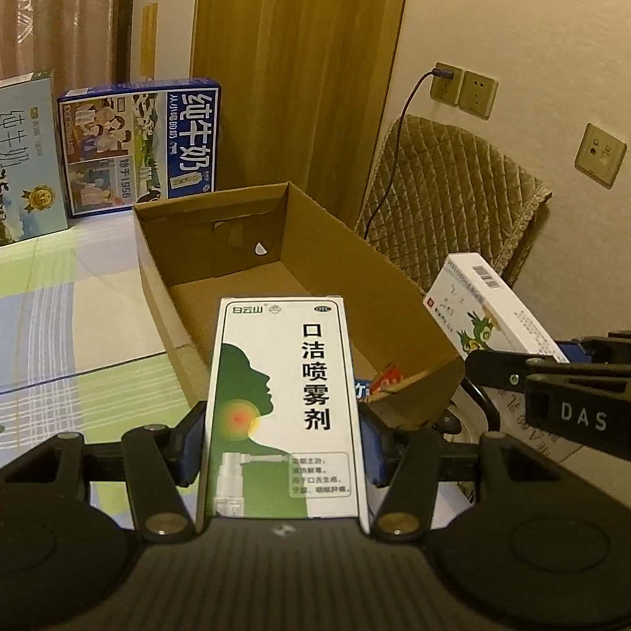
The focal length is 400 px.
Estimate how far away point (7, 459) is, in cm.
30.5
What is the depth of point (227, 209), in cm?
49.2
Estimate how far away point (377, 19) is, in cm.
72.9
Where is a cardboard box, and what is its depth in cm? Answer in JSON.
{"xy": [139, 141], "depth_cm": 60.6}
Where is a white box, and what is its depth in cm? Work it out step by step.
Pixel: (283, 440)
Opposite edges: (208, 409), (358, 414)
Span in pixels = sqrt((358 - 208)^2 + (414 - 409)^2) = 150 px
True span ≈ 5.3 cm
Depth = focal length * true span / span in pixels = 400 * 5.3 / 150 = 14.1 cm
